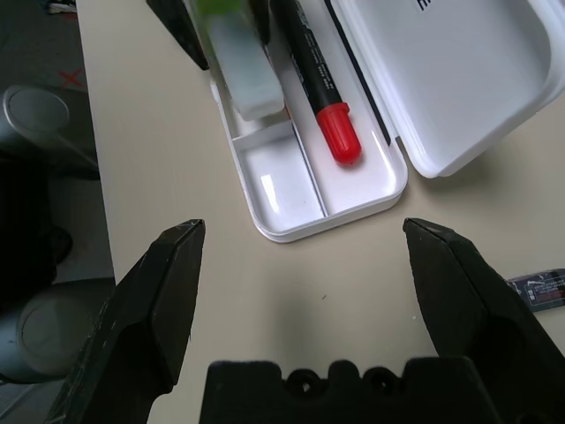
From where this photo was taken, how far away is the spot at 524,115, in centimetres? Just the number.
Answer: 11.4
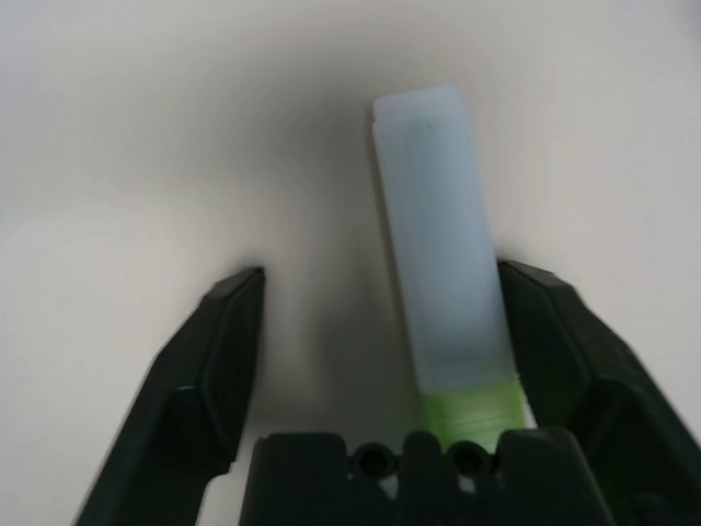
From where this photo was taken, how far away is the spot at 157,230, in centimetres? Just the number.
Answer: 12.0
